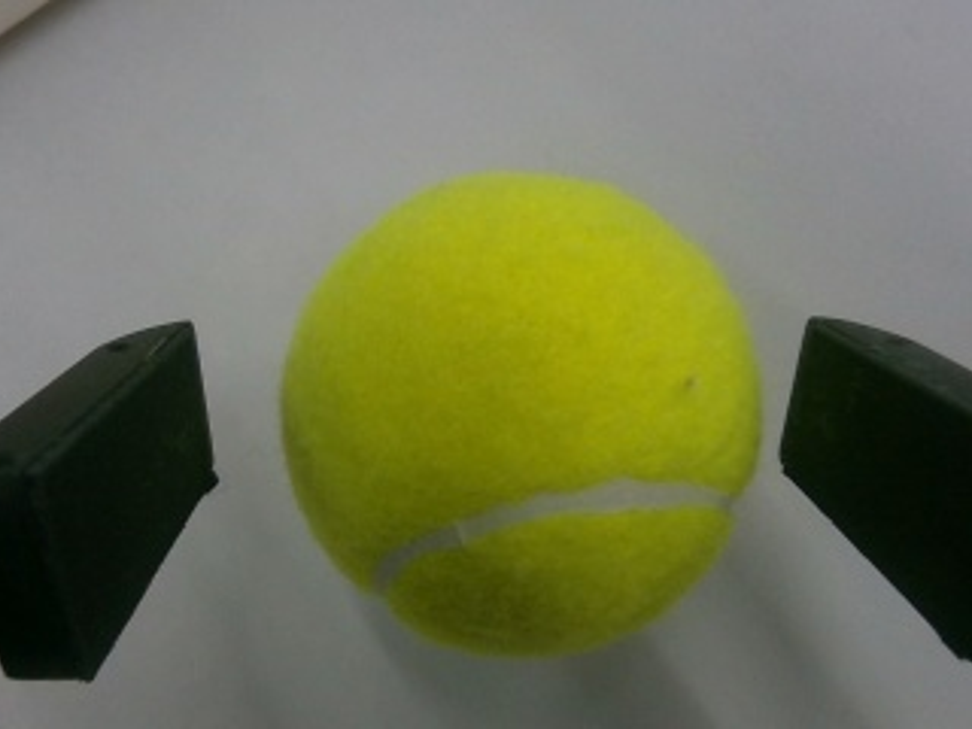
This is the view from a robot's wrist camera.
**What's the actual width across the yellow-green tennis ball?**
Around 0.058 m.

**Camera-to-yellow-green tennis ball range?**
Around 0.068 m.

